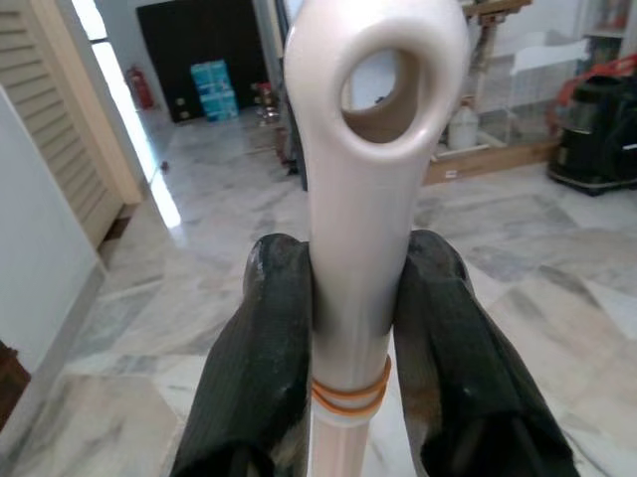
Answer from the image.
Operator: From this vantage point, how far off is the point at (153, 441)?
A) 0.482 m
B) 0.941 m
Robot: B
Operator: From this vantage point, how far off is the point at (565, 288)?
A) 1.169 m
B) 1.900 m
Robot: A
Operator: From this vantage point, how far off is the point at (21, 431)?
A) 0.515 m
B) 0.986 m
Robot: B
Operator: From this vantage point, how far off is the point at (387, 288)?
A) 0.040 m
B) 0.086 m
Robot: B
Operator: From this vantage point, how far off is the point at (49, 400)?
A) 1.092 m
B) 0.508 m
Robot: A
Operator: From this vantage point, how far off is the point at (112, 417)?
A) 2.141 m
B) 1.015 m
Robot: B
